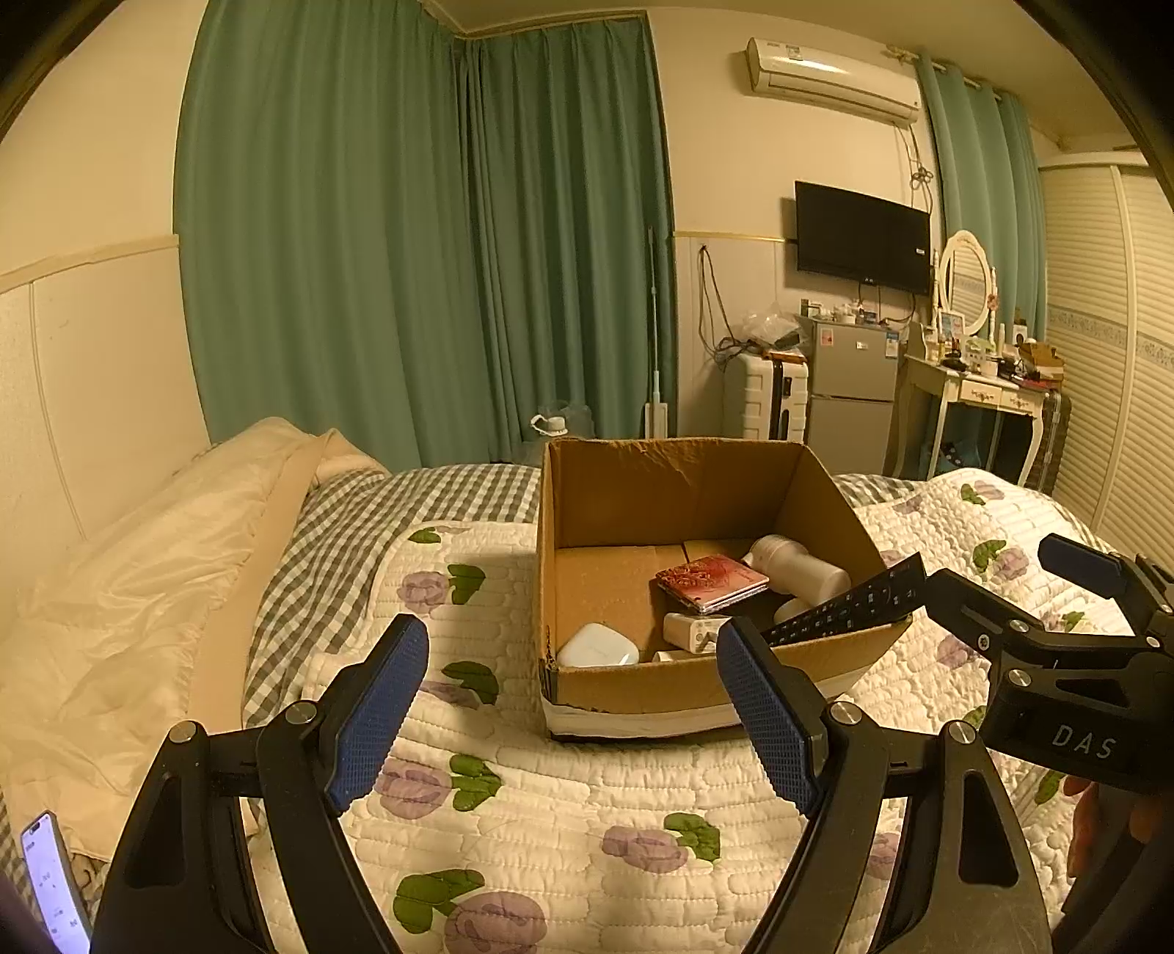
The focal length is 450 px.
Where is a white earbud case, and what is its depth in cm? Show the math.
Location: (596, 646)
Edges: (564, 646), (633, 643)
Apparent size = sqrt((633 - 564)^2 + (646 - 643)^2) = 69 px
Real size: about 4.7 cm
Distance = focal length * real size / apparent size = 450 * 4.7 / 69 = 30.7 cm
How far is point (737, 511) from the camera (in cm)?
37.5
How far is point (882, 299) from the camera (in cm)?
156.5
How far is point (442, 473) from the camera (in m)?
0.55
